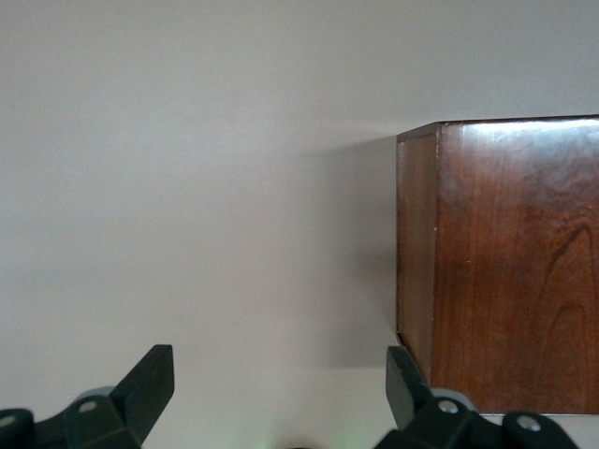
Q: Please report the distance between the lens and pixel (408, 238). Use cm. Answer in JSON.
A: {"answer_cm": 52.6}
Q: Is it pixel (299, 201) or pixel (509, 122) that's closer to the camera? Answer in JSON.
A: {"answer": "pixel (509, 122)"}
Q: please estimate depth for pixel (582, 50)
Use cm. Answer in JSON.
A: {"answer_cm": 54.5}
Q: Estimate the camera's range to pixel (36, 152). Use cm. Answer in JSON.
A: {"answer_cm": 61.8}
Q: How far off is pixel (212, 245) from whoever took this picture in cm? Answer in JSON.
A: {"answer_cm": 63.3}
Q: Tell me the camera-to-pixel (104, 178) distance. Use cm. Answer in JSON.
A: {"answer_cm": 62.1}
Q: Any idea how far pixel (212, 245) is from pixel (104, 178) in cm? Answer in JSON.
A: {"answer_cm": 21.9}
